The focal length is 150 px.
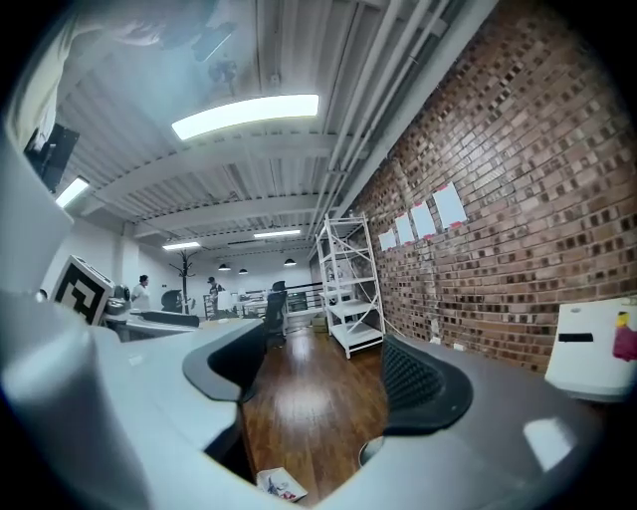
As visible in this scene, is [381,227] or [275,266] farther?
[275,266]

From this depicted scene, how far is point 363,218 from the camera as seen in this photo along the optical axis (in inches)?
85.03

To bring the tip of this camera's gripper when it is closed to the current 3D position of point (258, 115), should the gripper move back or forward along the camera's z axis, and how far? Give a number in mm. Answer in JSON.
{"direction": "forward", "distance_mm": 766}

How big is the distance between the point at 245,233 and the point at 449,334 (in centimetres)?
503.6

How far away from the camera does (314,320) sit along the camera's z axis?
2954mm

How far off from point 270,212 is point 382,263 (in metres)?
2.447

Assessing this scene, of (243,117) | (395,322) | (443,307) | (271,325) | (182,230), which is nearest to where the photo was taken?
(243,117)

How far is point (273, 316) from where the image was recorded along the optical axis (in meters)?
2.502

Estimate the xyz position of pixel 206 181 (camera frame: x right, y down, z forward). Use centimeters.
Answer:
(-200.3, -120.6, 216.7)

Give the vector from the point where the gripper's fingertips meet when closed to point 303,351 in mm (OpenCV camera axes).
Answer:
(-253, 1544, 1997)

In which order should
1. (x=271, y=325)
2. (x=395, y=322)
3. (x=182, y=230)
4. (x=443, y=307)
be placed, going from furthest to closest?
(x=182, y=230) > (x=271, y=325) > (x=395, y=322) > (x=443, y=307)

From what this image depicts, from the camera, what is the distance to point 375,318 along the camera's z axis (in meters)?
2.132

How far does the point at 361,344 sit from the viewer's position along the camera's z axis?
1.868 m

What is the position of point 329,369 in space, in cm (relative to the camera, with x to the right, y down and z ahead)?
(12.5, 143.8, 153.5)

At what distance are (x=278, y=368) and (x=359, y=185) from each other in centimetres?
290.0

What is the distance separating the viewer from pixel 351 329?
5.929 ft

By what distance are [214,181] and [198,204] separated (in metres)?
0.994

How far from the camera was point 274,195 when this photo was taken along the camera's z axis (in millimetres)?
3103

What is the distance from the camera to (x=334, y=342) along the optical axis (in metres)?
2.293

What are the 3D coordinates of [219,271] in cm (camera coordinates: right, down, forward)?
(-310.9, 67.3, 415.6)

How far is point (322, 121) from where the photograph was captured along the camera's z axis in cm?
155.1

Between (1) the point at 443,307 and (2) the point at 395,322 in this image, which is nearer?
(1) the point at 443,307

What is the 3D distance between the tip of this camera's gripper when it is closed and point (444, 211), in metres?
1.334

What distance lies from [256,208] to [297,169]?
4.132 feet

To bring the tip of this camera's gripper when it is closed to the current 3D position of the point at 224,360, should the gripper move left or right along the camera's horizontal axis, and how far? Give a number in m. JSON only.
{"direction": "left", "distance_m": 0.033}

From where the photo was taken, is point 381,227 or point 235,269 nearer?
point 381,227

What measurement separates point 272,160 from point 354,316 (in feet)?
10.453
